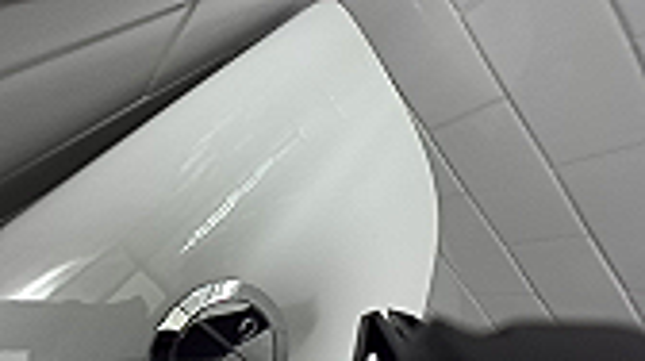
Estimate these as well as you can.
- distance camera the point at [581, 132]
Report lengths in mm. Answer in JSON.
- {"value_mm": 279}
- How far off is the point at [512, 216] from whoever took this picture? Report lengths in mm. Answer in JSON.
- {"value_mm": 359}
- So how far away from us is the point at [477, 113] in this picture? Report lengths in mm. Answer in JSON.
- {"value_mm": 318}
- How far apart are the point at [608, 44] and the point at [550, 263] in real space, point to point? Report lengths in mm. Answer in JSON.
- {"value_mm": 224}
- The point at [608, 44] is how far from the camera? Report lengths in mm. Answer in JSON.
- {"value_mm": 240}
